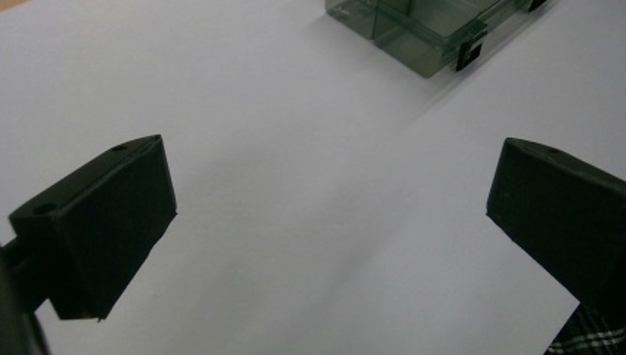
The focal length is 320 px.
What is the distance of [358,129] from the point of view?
0.237m

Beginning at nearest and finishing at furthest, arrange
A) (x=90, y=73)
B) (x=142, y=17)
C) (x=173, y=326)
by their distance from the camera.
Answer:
(x=173, y=326) → (x=90, y=73) → (x=142, y=17)

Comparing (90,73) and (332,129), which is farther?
(90,73)

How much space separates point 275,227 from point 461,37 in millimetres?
197

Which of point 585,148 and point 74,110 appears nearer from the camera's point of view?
point 585,148

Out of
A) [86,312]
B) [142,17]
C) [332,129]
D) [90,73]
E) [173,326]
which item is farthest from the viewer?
[142,17]

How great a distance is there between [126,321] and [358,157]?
17.0 cm

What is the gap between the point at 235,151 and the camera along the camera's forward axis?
22.9cm

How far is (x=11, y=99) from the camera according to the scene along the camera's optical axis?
0.257 meters

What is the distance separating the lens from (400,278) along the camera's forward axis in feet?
0.600

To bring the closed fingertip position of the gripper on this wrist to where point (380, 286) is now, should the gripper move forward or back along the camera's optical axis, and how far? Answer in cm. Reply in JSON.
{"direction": "forward", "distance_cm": 7.3}

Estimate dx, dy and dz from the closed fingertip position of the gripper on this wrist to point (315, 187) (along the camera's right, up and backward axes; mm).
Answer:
(-3, -11, -105)

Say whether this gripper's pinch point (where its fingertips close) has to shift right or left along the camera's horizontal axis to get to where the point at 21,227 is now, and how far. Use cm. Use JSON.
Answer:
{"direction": "left", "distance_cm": 5.4}

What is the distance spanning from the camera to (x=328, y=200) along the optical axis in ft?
0.683

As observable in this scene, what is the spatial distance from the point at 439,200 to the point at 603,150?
0.131 meters

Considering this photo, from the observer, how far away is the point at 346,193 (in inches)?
8.31

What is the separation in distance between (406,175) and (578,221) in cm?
15.2

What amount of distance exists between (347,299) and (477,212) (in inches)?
3.96

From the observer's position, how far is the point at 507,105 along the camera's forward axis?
248 mm

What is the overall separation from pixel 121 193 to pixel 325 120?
0.186 meters

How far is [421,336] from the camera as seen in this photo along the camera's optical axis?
6.61 inches

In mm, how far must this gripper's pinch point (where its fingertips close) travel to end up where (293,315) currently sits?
104

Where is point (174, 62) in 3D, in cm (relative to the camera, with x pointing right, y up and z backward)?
(-12.0, 9.9, -27.6)

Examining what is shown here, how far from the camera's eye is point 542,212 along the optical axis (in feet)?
0.243

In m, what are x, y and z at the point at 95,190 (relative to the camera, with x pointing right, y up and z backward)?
(-0.042, -0.002, -0.061)

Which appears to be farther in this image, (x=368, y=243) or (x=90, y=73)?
(x=90, y=73)

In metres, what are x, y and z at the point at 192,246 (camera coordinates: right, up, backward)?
(-0.073, -0.042, -0.194)
